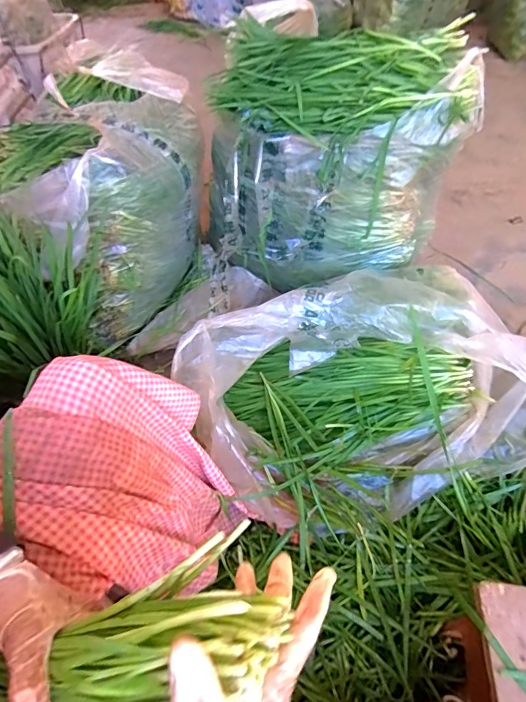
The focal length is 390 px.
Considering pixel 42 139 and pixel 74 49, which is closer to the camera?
pixel 42 139

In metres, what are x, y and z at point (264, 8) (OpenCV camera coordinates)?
(0.003, -0.663, 0.758)

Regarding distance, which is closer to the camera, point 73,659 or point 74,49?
point 73,659

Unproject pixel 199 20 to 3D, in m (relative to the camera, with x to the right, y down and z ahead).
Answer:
(-0.356, -1.867, 2.213)

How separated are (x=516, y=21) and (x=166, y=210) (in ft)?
6.71

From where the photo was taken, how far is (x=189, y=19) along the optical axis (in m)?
2.22

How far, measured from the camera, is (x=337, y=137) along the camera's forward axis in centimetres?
69.3

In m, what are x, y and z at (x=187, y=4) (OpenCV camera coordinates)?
(-0.426, -1.955, 2.208)

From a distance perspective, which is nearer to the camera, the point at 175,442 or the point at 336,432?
the point at 175,442

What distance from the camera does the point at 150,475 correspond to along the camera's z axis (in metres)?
0.47

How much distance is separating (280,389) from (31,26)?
1.51m

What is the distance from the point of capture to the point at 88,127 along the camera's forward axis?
2.369 feet

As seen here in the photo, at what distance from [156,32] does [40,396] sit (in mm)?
2567

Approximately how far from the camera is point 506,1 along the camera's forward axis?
1.78 m

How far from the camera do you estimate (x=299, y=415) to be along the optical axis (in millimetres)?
732

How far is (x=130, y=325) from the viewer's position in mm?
863

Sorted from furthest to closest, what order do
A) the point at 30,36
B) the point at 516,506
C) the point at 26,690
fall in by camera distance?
the point at 30,36 → the point at 516,506 → the point at 26,690

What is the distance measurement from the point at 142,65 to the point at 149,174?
281 millimetres

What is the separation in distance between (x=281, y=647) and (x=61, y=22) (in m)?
1.95

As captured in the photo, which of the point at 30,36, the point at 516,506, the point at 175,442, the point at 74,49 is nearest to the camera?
the point at 175,442

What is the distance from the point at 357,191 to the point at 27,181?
0.57 m

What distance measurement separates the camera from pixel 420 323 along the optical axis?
670mm

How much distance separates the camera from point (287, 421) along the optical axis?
750 millimetres
